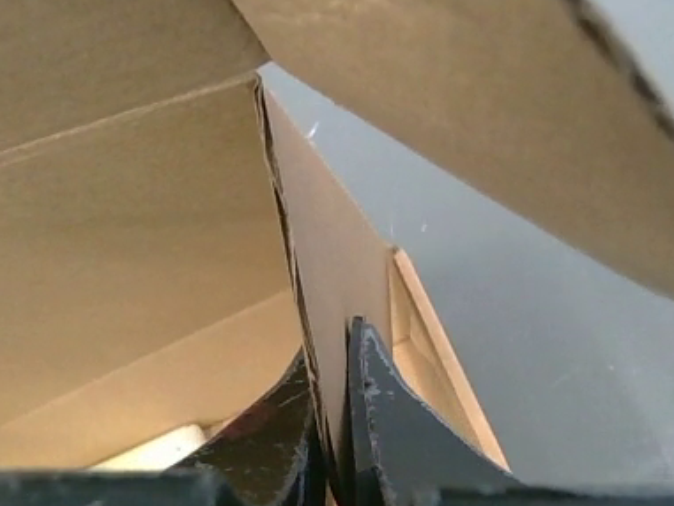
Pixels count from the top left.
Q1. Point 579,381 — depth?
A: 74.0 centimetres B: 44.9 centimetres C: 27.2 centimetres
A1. C: 27.2 centimetres

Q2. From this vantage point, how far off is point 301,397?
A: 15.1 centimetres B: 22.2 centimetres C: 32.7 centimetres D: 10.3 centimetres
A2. D: 10.3 centimetres

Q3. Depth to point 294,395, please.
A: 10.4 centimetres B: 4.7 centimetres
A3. A: 10.4 centimetres

